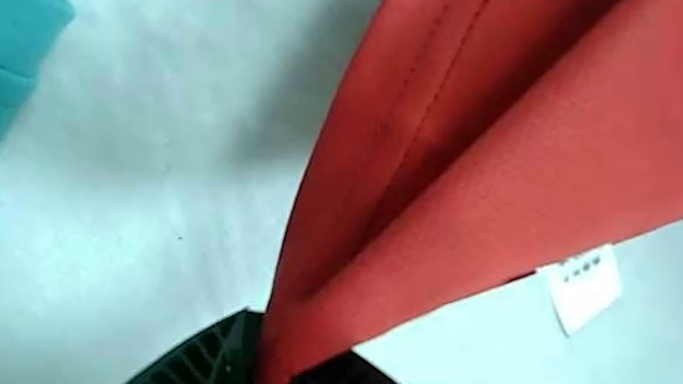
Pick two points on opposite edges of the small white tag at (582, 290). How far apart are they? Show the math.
Real size ≈ 2.0 cm
Edge pixels: (552, 304), (619, 274)
Apparent size = √((619 - 552)² + (304 - 274)²) = 73 px
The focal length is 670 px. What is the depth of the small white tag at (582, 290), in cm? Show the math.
Depth = focal length · real size / apparent size = 670 · 2.0 / 73 = 18.4 cm
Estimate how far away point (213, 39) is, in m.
0.148
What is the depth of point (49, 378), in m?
0.190
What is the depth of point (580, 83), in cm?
12.8
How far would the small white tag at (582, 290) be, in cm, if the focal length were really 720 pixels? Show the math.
Depth = focal length · real size / apparent size = 720 · 2.0 / 73 = 19.7 cm
